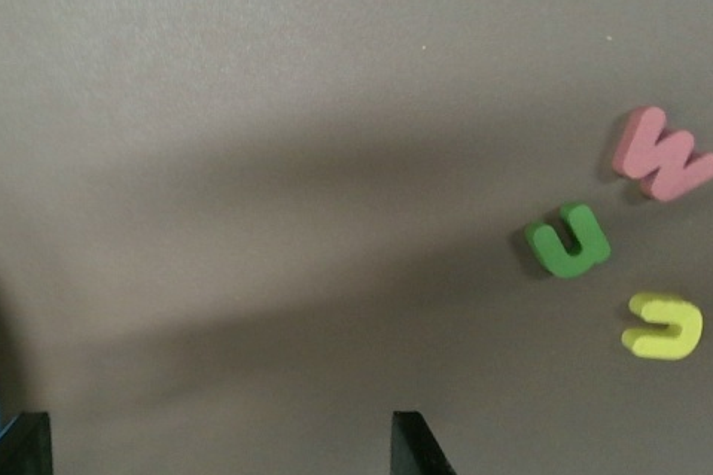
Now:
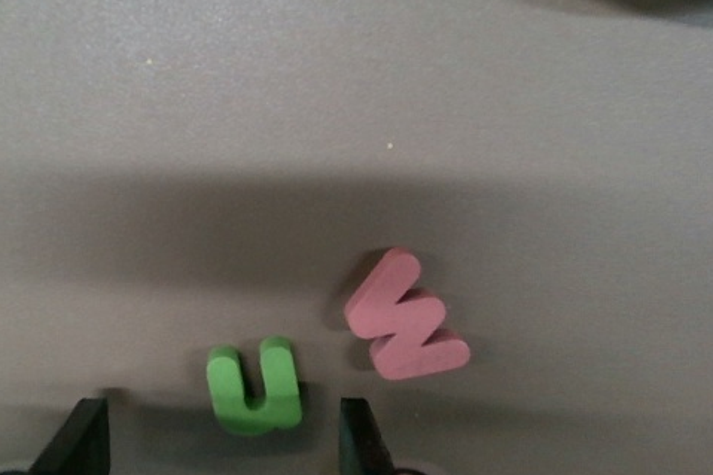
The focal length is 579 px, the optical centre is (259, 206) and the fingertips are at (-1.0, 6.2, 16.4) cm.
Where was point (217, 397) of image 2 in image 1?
[546, 256]
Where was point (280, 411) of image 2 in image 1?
[594, 251]
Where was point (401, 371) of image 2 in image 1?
[673, 192]
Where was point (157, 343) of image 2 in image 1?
[486, 236]
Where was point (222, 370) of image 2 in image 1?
[544, 236]
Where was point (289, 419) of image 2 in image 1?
[602, 254]
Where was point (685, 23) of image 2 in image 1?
out of view
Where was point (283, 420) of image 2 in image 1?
[598, 256]
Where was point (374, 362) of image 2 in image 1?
[651, 192]
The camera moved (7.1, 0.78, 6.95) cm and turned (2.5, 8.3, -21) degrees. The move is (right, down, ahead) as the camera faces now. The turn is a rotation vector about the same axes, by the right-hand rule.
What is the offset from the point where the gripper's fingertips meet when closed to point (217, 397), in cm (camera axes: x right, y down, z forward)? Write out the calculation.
Match in image 1: (546, 256)
Lens distortion: small
With the camera's turn undone = (546, 256) rotated by (-2.5, -8.3, 21) degrees = (413, 358)
Parallax in x = 413 − 217 = 196 px
Pixels from centre = 413 − 259 = 154 px
Depth = (focal length × move right − pixels from centre × move ahead) / parallax = (579 × 7.1 − 154 × 6.95) / 196 = (4110.9 − 1070.3) / 196 = 3040.6 / 196 = 15.5 cm
Right of the camera = (x − centre x) × depth / focal length = (217 − 259) × 15.5 / 579 = -1.1 cm
Down from the camera = (y − centre y) × depth / focal length = (397 − 206) × 15.5 / 579 = 5.1 cm
From the fingertips = (right, down, depth) − fingertips = (-1.1, 5.1, 15.5) − (-1.0, 6.2, 16.4) = (-0.1, -1.1, -0.9) cm
Is that point where the fingertips would close? maybe
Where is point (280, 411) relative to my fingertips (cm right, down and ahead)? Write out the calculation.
Match in image 1: (594, 251)
Lens distortion: small
With the camera's turn undone = (594, 251) rotated by (-2.5, -8.3, 21) degrees = (454, 368)
Parallax in x = 454 − 280 = 174 px
Pixels from centre = 454 − 259 = 195 px
Depth = (focal length × move right − pixels from centre × move ahead) / parallax = (579 × 7.1 − 195 × 6.95) / 174 = (4110.9 − 1355.25) / 174 = 2755.65 / 174 = 15.8 cm
Right of the camera = (x − centre x) × depth / focal length = (280 − 259) × 15.8 / 579 = 0.6 cm
Down from the camera = (y − centre y) × depth / focal length = (411 − 206) × 15.8 / 579 = 5.6 cm
From the fingertips = (right, down, depth) − fingertips = (0.6, 5.6, 15.8) − (-1.0, 6.2, 16.4) = (1.6, -0.6, -0.6) cm
Is that point where the fingertips would close? yes
